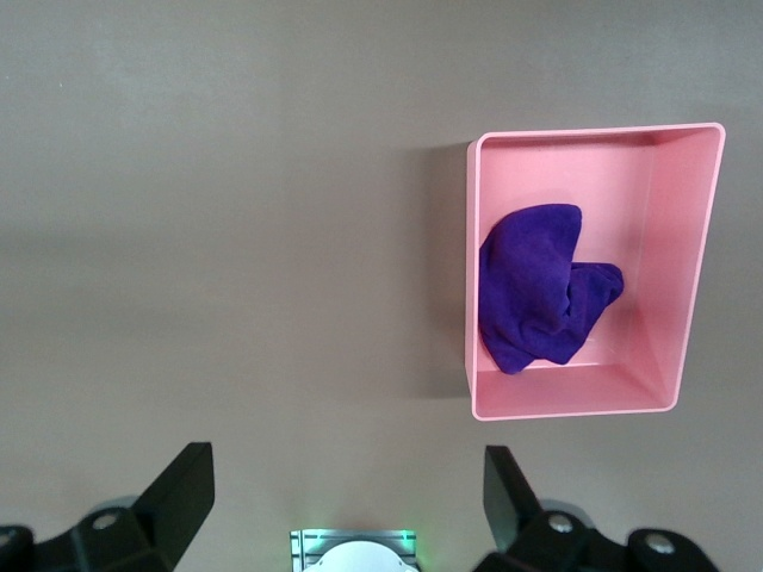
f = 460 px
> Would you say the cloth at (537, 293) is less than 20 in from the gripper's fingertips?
Yes.
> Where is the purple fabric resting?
In the pink bin
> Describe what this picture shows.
A pink bin with a crumpled purple cloth inside sits on a plain grey surface, with black robotic parts and a white rounded device visible along the bottom edge.
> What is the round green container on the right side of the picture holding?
The container on the right is not round and green; it is a pink, roughly rectangular bin holding a purple cloth.
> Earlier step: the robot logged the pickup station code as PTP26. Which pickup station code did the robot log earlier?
The robot logged the pickup station code PTP26.
